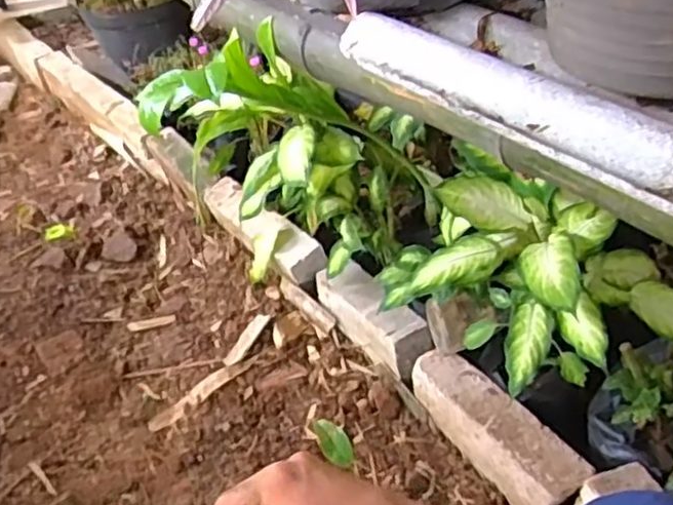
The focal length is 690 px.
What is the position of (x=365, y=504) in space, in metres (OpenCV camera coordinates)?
(0.017, 0.138, 0.400)

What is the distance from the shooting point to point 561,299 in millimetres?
790

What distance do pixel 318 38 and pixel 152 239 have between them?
0.94m

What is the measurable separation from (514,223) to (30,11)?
2266mm

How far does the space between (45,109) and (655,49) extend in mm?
1968

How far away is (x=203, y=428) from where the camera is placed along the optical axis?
1.22m

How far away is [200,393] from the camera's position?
50.10 inches

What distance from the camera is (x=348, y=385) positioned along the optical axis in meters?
1.20

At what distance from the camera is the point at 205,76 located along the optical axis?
76.1 cm

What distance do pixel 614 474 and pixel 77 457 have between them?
847 millimetres

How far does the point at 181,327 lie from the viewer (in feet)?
4.63

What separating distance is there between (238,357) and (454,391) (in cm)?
44.5

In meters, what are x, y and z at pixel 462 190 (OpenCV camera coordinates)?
(0.164, -0.081, 0.888)

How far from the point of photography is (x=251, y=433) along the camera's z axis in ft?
3.93

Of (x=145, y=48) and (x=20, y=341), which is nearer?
(x=20, y=341)

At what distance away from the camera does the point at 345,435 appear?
1152 mm

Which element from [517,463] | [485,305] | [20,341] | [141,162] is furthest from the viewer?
[141,162]

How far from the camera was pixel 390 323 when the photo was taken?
1144mm

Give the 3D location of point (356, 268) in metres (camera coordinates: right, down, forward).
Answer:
(0.037, 0.026, 1.229)

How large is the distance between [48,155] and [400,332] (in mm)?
1204

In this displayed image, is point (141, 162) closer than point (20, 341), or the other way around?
point (20, 341)

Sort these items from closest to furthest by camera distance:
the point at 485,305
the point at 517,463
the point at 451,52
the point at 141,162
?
the point at 451,52, the point at 517,463, the point at 485,305, the point at 141,162

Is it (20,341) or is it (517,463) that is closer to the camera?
(517,463)
